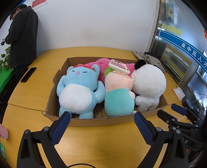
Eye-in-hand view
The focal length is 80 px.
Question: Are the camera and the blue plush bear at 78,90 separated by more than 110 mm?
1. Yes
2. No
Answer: 1

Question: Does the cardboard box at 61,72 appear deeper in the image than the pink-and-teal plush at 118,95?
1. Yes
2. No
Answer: 1

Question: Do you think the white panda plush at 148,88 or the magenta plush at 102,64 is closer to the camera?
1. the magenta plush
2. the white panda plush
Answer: 2

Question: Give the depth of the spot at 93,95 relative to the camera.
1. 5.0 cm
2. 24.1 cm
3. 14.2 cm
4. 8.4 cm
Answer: 2

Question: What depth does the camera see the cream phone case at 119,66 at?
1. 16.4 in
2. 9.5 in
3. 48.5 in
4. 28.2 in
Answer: 2

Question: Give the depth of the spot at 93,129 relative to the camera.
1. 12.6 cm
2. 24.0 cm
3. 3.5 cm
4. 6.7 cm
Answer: 2

